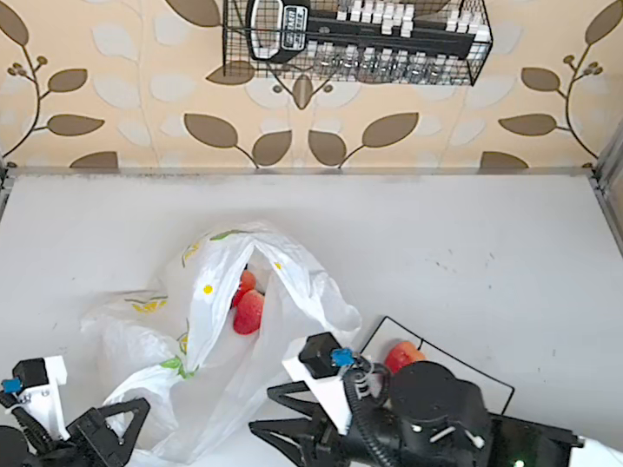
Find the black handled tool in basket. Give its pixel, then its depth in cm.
(281, 24), 86.0 cm
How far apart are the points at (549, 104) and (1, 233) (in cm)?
100.9
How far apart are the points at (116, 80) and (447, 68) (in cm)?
56.0
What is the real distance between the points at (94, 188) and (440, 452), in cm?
88.3
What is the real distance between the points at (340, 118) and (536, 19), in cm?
35.7
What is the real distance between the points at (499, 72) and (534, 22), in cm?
9.9
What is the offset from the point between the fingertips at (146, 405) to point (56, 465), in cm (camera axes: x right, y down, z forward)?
-6.6, 2.8, -10.8
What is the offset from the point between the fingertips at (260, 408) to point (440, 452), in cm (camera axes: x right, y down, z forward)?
14.8, 0.0, -13.6
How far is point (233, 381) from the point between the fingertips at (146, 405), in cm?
21.9
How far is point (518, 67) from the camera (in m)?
1.09
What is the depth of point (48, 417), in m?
0.64
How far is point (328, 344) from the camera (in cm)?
56.8
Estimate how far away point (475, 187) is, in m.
1.23
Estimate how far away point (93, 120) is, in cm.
117.8
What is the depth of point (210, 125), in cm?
118.2
